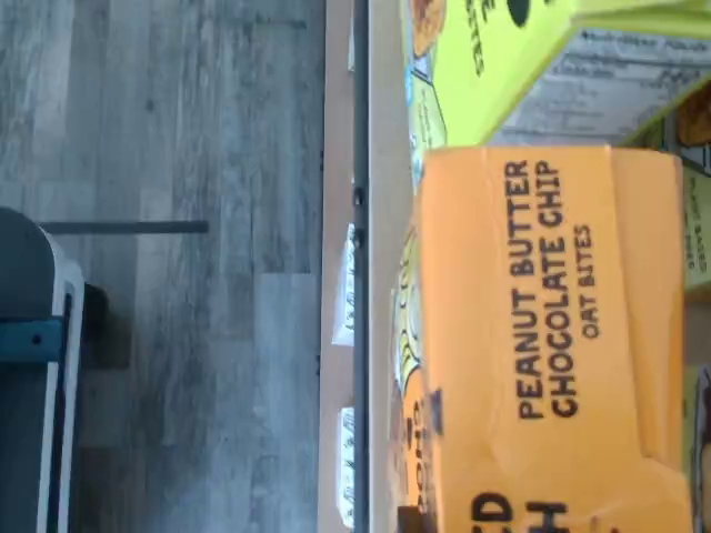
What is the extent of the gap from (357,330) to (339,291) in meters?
0.53

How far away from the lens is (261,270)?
100.9 cm

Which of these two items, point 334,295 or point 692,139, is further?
point 334,295

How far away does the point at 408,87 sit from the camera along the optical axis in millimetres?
287

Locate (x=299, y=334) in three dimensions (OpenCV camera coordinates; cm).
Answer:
(-9.7, 8.3, 99.1)

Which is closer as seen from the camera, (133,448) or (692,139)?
(692,139)

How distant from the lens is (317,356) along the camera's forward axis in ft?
3.23

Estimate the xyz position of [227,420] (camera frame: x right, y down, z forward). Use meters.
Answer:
(-0.196, 0.202, 0.956)

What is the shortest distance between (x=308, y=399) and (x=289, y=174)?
0.35 metres

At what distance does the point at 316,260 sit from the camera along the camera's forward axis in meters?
1.02

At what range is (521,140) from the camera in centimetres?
20.9

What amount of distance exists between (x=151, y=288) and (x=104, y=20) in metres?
0.45

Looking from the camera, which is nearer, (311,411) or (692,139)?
(692,139)

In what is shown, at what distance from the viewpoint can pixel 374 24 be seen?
31.3 cm

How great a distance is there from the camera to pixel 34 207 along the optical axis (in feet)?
3.30

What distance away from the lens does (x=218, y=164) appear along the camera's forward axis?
1041 millimetres

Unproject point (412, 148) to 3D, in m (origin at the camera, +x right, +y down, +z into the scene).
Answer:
(0.021, -0.056, 0.289)

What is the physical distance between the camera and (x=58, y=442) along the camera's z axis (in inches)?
26.29

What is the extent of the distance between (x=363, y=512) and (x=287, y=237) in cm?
76.7

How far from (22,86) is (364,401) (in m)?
0.99

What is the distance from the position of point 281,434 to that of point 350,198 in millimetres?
352
